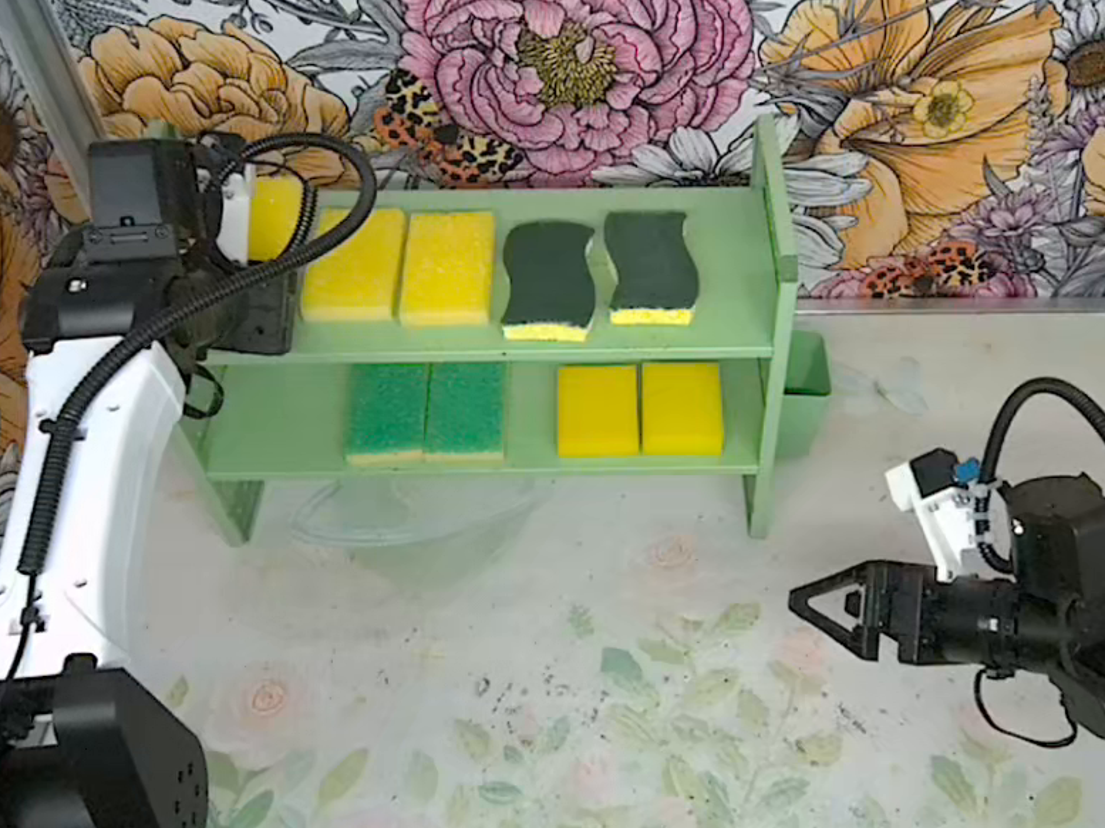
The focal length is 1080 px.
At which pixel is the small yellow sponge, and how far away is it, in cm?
(596, 403), 96.0 cm
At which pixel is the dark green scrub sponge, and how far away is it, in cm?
(656, 286), 84.6 cm
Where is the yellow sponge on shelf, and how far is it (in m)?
(681, 403), 0.962 m
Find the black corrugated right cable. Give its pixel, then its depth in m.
(996, 468), 0.737 m
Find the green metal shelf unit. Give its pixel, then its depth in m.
(454, 336), 0.834 m
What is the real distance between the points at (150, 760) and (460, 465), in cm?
49.3
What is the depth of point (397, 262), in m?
0.87
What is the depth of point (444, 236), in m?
0.89
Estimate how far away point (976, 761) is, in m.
0.90
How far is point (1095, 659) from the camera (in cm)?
61.6
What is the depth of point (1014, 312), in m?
1.28
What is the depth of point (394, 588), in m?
1.02
